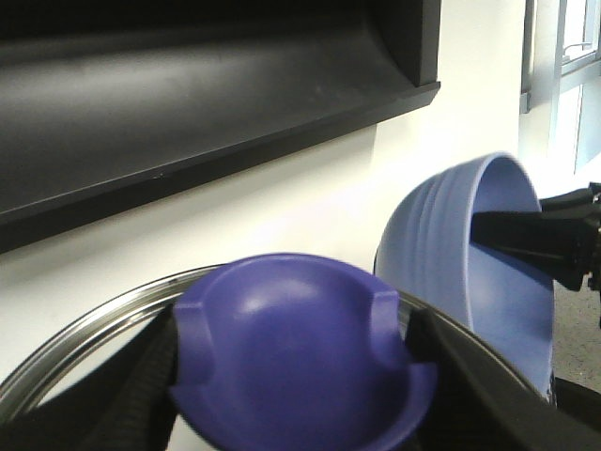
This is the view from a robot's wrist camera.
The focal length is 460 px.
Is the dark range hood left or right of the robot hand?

Left.

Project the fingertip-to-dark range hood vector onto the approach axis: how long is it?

Approx. 19.4 cm.

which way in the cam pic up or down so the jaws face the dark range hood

Up.

